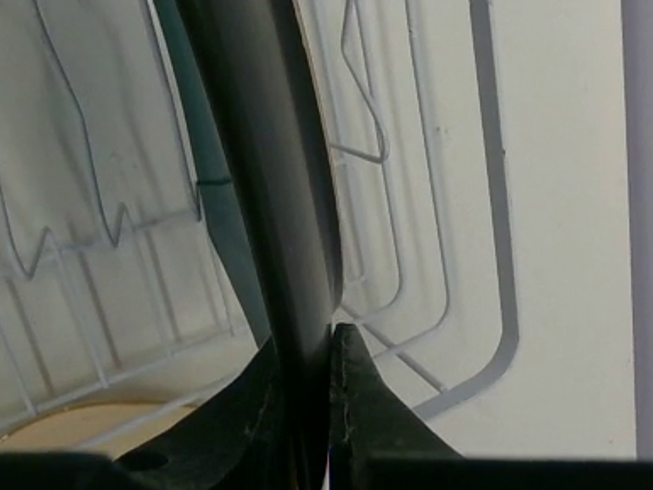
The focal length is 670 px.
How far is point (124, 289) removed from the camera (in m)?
0.30

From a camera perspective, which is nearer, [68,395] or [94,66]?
[94,66]

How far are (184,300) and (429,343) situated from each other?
15.7cm

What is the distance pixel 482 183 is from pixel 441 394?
0.13 meters

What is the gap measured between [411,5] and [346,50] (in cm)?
4.1

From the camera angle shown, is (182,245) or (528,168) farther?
(528,168)

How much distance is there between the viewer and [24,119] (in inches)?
10.34

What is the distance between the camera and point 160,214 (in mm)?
298

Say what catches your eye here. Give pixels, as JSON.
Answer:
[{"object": "plate", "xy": [241, 87]}]

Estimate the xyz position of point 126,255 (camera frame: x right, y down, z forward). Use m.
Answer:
(-0.088, 0.005, 0.296)

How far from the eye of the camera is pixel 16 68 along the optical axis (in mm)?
257

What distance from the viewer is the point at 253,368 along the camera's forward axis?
0.11 m

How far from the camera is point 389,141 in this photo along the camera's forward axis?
0.34 meters

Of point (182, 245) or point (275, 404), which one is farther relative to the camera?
point (182, 245)

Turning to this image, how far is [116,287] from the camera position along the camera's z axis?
0.977 ft

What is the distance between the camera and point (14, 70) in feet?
0.84

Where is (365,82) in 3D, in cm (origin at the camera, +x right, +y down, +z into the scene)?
(1.9, -8.0, 32.9)

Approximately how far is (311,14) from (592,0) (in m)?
0.18
